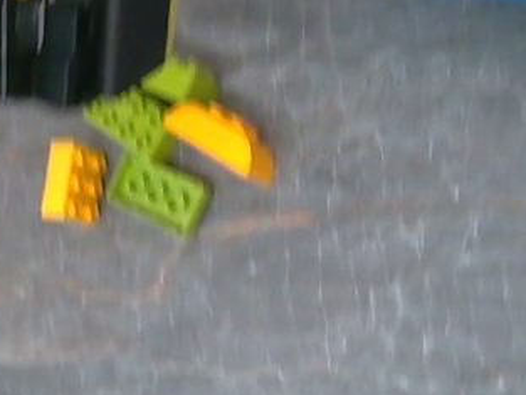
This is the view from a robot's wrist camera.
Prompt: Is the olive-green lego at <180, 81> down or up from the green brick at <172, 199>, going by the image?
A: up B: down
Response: A: up

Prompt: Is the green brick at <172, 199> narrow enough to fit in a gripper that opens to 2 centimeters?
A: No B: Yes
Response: A: No

